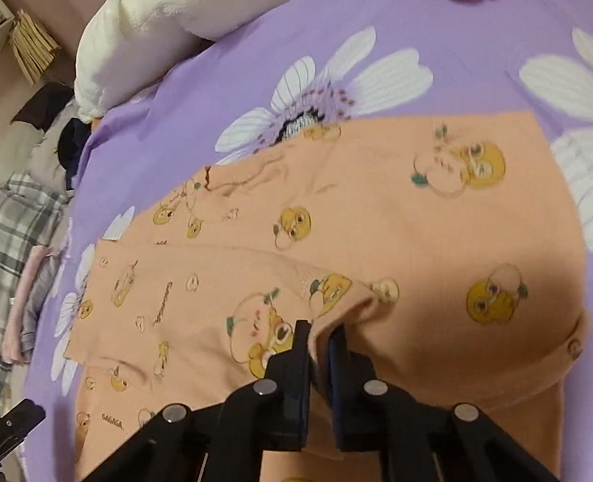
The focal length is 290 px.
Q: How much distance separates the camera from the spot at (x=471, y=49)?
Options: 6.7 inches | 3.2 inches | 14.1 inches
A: 6.7 inches
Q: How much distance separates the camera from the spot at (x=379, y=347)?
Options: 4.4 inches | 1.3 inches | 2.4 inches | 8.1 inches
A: 4.4 inches
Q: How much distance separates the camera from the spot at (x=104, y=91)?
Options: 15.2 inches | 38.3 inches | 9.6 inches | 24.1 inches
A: 15.2 inches
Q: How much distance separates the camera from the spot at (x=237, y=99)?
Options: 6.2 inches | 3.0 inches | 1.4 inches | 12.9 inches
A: 12.9 inches
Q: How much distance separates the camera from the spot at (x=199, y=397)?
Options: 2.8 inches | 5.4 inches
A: 5.4 inches
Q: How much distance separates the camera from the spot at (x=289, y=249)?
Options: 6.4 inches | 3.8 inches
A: 6.4 inches
